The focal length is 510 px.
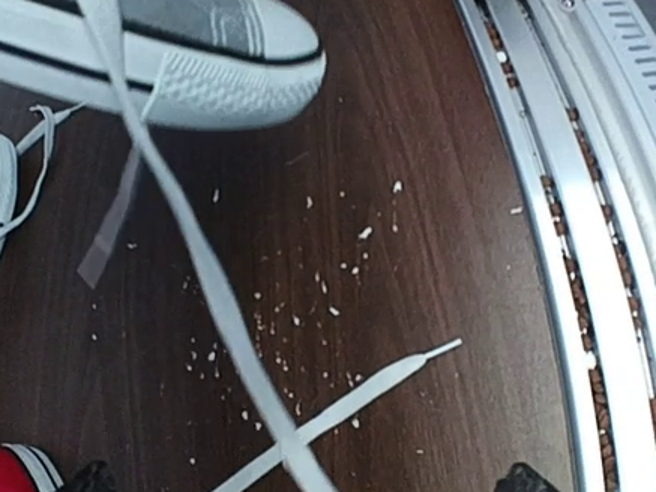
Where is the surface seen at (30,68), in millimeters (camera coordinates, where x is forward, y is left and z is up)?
(99, 69, 42)

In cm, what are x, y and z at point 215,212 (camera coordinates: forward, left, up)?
(31.7, 7.2, 2.2)

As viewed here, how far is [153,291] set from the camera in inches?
12.08

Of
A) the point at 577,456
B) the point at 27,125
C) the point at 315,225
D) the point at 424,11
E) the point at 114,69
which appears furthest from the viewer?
the point at 27,125

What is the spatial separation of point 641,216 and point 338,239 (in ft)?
0.57

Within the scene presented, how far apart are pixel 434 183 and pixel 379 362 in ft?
0.34

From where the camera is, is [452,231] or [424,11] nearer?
[452,231]

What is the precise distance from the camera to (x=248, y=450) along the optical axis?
0.26 metres

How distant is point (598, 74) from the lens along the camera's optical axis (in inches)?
10.91

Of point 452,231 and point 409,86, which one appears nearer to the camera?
point 452,231

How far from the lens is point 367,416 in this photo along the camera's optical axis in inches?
9.69

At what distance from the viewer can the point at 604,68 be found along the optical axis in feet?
0.91

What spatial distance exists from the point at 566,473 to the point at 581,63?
9.49 inches

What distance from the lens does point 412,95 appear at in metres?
0.31

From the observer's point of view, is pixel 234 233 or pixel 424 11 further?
pixel 424 11

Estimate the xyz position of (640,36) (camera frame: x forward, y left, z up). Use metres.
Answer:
(0.278, -0.213, 0.140)

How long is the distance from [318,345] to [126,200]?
0.18 metres

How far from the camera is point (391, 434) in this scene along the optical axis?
24.0cm

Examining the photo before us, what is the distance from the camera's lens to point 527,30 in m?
0.30

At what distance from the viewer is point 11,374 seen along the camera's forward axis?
31.5 centimetres

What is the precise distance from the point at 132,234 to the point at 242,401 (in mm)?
142

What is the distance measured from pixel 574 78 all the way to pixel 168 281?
28.7 centimetres

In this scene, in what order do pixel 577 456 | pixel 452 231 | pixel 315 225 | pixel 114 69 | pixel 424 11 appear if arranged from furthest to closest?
pixel 424 11, pixel 315 225, pixel 452 231, pixel 577 456, pixel 114 69
